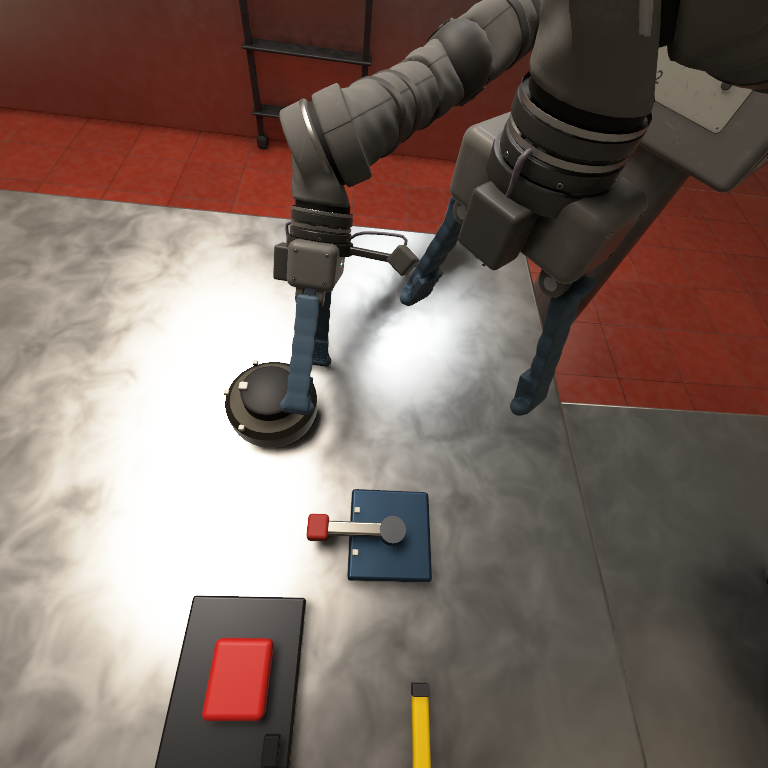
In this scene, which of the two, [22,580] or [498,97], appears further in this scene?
[498,97]

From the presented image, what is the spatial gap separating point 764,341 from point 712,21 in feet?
8.292

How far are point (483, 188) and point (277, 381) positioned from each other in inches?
13.49

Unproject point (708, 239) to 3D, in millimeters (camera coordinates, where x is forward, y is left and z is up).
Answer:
(2357, -1868, 832)

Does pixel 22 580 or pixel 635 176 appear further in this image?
pixel 635 176

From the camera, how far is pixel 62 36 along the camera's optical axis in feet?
6.452

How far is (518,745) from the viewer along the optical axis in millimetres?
381

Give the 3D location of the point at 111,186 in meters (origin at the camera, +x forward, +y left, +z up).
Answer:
(2.031, 1.352, 0.980)

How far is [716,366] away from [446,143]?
182.1 cm

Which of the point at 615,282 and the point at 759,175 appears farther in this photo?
the point at 759,175

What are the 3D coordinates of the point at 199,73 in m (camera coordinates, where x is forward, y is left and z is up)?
(2.090, 0.942, 1.586)

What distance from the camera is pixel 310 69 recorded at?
6.787 feet

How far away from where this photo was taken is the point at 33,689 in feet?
1.193

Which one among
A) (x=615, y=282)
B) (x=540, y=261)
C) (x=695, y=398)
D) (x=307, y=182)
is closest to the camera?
(x=540, y=261)

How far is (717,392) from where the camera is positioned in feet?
5.856

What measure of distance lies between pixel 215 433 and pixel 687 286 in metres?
2.475

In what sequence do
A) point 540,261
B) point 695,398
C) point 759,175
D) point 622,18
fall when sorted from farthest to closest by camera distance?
point 759,175, point 695,398, point 540,261, point 622,18

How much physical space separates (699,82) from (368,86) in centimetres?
54.6

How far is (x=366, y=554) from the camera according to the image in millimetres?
437

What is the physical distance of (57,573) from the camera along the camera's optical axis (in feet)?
1.345

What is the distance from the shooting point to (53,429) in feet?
1.585

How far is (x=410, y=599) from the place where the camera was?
1.421 feet

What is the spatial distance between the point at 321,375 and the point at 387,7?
84.20 inches
